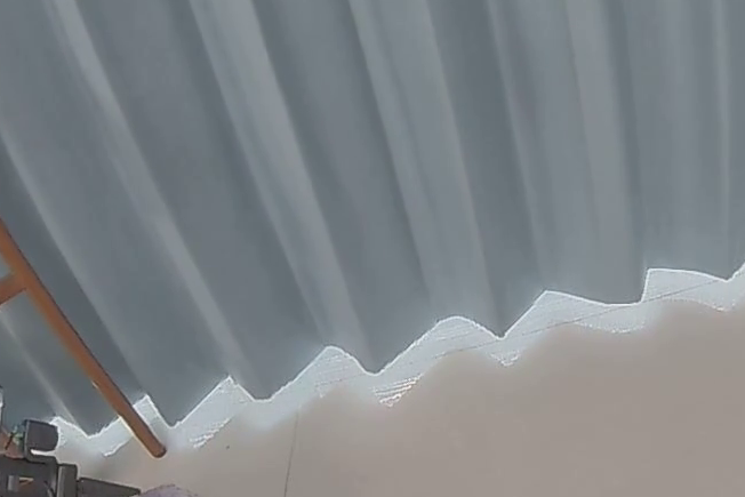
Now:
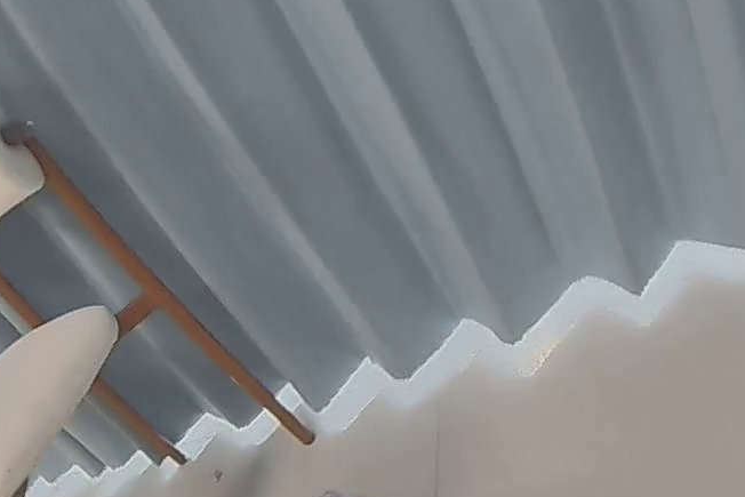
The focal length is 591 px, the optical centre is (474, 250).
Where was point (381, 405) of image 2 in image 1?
[237, 424]
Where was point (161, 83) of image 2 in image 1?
[63, 65]
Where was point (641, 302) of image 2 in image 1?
[504, 343]
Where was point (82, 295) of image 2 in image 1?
out of view
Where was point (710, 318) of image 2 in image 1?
[568, 365]
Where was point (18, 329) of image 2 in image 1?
out of view
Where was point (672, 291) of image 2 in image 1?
[535, 336]
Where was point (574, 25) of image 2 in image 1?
[465, 68]
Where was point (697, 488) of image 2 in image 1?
out of view
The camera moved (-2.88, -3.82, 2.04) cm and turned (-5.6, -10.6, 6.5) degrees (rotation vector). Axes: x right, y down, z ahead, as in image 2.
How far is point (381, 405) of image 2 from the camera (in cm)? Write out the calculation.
Same point in image 1: (237, 424)
Lens distortion: too large to triangulate
Depth by eye ≈ 102.7 cm
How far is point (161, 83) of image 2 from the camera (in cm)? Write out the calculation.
Same point in image 1: (63, 65)
Lens distortion: too large to triangulate
Depth by eye ≈ 75.9 cm
